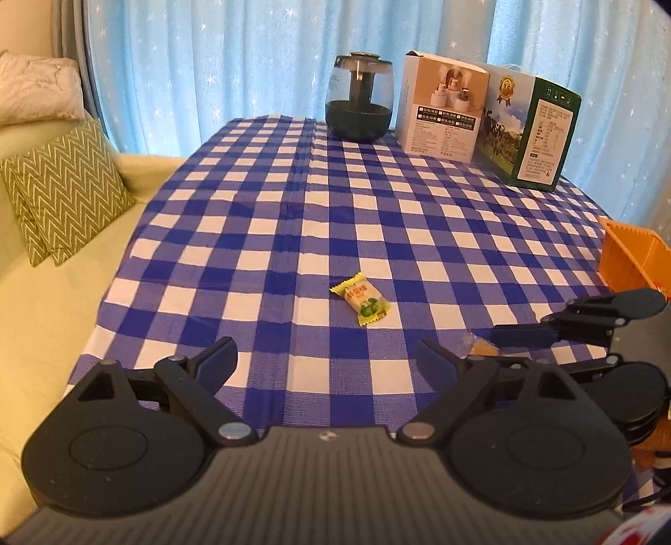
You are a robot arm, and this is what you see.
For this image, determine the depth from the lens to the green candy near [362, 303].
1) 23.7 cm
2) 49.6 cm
1
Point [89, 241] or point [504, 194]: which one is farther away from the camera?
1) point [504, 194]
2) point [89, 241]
2
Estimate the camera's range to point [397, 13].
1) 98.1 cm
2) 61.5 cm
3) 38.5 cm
2
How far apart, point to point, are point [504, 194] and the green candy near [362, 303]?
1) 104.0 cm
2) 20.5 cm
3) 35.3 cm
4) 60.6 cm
3
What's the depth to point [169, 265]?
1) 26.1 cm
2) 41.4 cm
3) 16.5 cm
1
